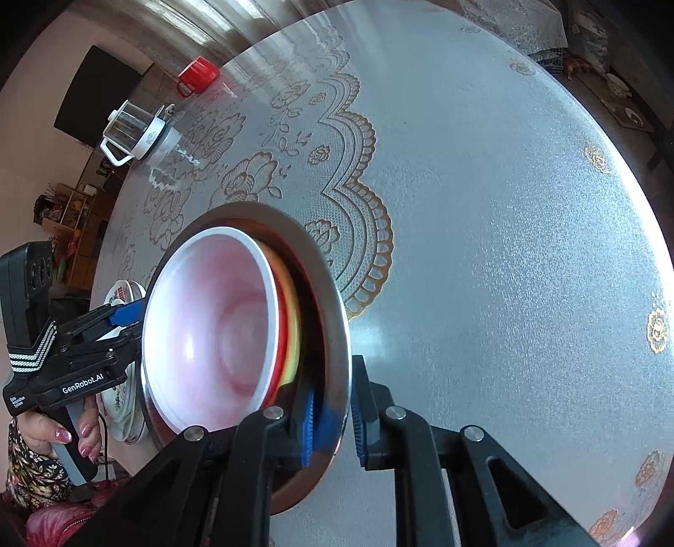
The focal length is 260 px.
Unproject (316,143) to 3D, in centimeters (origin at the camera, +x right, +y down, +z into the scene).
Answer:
(-1.3, -12.7, 19.2)

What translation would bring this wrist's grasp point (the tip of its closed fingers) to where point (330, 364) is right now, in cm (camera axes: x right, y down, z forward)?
(-0.2, -1.0, -3.5)

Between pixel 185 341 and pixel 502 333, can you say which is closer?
pixel 502 333

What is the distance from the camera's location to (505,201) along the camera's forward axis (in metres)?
0.118

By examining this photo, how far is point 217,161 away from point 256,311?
224mm

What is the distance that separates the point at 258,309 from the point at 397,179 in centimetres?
12.0

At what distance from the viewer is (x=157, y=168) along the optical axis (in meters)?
0.403

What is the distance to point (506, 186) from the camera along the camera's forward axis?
11.8 centimetres

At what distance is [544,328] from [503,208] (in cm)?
7.0

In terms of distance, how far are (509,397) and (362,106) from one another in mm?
238

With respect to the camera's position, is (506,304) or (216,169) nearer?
(506,304)

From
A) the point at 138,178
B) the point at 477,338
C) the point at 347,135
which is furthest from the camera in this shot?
the point at 138,178

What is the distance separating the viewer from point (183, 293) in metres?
0.146

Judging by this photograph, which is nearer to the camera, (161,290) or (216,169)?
(161,290)

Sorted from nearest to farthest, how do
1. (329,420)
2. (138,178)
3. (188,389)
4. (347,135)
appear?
(329,420) < (188,389) < (347,135) < (138,178)

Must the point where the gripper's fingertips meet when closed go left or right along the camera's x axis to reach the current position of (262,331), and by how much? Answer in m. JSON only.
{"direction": "left", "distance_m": 0.043}

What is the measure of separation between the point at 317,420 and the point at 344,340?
0.033 meters

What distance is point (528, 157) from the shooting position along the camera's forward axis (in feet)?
0.371

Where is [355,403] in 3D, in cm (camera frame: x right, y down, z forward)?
(0.8, 3.9, 8.6)

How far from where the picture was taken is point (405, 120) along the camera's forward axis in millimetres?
159

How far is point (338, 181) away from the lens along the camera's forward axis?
17.2cm

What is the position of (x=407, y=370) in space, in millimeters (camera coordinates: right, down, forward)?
(39, 40, 125)

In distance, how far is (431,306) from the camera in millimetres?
127

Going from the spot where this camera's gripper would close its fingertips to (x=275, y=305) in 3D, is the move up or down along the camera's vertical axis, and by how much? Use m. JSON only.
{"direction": "up", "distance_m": 0.032}

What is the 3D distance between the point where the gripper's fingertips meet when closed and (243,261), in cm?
7.3

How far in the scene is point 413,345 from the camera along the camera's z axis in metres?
0.126

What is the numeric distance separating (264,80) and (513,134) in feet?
1.183
